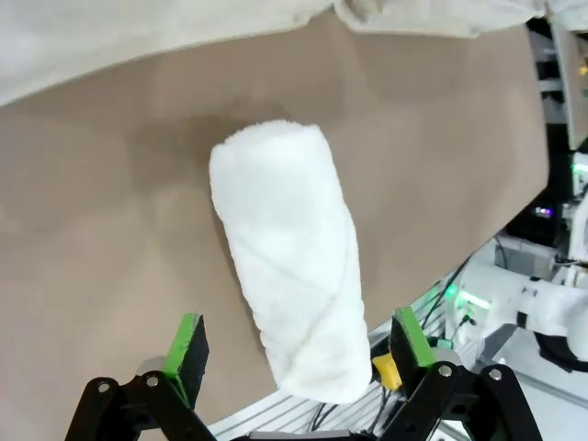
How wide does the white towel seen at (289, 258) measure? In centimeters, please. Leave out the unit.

8.6

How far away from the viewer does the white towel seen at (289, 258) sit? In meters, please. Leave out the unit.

0.203

